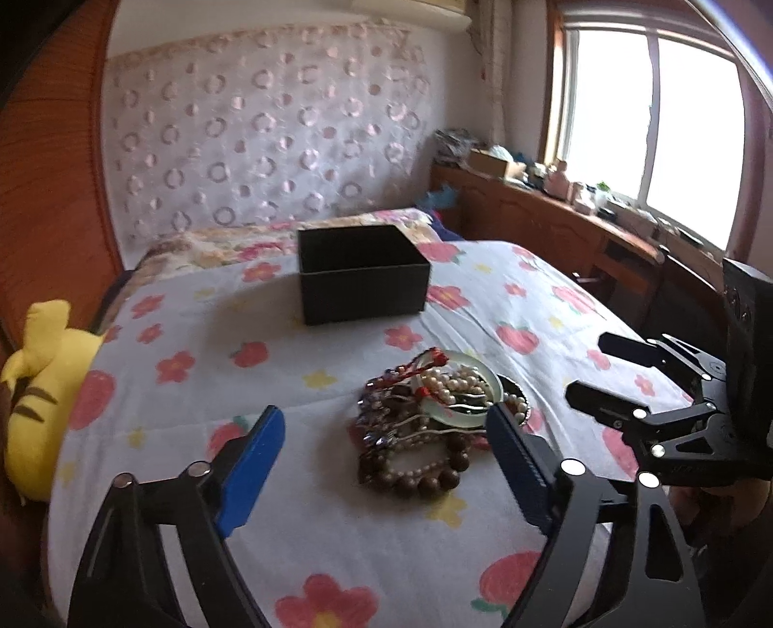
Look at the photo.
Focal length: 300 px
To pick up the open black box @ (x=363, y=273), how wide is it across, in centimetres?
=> 12.2 centimetres
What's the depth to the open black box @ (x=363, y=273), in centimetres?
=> 26.2 centimetres
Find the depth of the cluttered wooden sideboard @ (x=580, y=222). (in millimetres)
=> 1119 millimetres
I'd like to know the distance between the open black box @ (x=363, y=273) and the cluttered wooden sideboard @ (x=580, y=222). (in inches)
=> 53.0 inches
